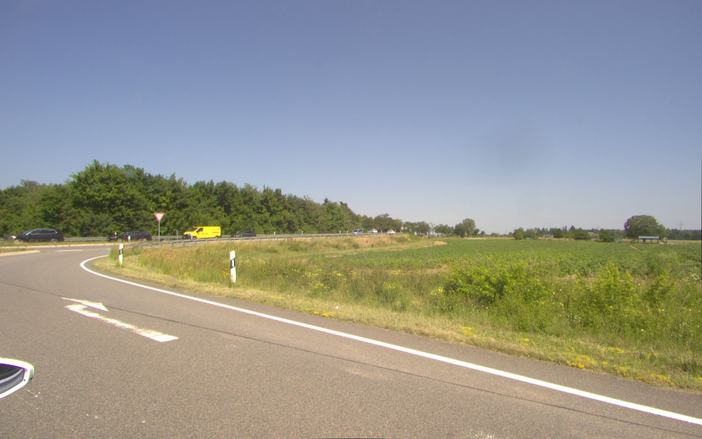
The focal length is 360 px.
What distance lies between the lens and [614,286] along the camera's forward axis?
665cm

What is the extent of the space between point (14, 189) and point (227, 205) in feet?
120

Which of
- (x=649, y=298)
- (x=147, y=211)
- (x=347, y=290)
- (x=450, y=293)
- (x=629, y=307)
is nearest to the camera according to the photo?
(x=629, y=307)

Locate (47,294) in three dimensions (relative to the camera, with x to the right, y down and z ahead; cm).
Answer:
(-717, 154, 848)

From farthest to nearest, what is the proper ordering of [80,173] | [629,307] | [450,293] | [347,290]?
[80,173] → [347,290] → [450,293] → [629,307]

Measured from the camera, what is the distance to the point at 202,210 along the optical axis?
59.5 metres

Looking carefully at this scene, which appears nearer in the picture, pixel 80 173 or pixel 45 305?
pixel 45 305

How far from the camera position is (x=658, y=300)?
7560 mm

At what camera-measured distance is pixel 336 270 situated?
12.9 m

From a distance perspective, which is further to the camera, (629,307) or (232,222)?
(232,222)

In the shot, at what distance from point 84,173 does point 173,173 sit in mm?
12690

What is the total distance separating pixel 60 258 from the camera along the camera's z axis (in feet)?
66.4

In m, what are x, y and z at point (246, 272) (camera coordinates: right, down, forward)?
(-3.96, 1.68, 13.57)

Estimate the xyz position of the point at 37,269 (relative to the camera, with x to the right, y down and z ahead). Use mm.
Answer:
(-12315, 1644, 14055)

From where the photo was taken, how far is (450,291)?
9.48 meters

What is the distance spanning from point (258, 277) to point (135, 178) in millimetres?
48790

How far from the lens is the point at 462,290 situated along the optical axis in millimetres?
9097

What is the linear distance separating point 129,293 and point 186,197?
5185 cm

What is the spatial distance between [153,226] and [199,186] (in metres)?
13.5

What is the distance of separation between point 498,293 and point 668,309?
9.71 ft

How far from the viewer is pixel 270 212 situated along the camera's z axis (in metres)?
75.7

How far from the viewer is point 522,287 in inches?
348

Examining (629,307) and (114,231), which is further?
(114,231)
